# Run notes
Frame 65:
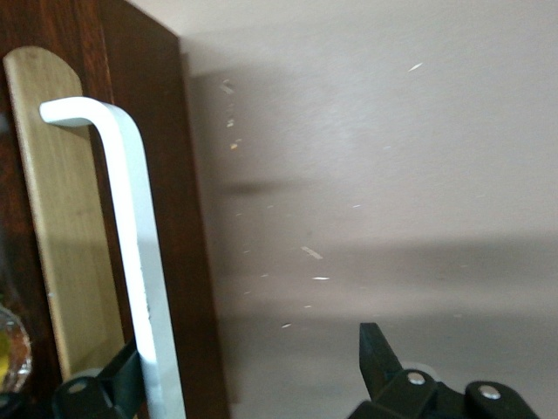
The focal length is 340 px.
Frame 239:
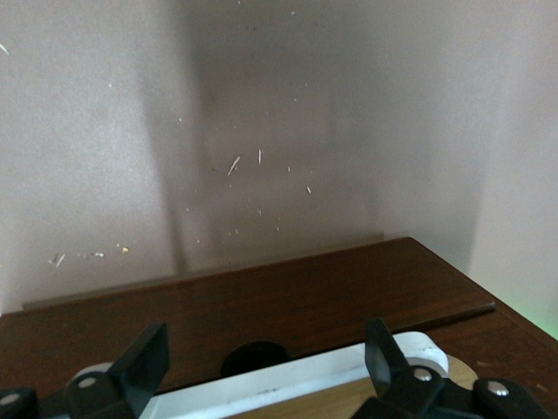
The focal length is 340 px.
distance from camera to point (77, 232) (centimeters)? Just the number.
24.2
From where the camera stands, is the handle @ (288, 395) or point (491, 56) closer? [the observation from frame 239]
handle @ (288, 395)
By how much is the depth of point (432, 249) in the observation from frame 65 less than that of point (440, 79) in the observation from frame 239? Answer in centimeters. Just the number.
3.9
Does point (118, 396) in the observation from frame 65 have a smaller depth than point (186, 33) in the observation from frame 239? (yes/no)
Yes
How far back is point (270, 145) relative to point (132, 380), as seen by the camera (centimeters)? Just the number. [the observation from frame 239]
14.0
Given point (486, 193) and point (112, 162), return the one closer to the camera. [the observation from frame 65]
point (112, 162)
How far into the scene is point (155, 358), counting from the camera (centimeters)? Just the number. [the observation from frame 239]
13.5
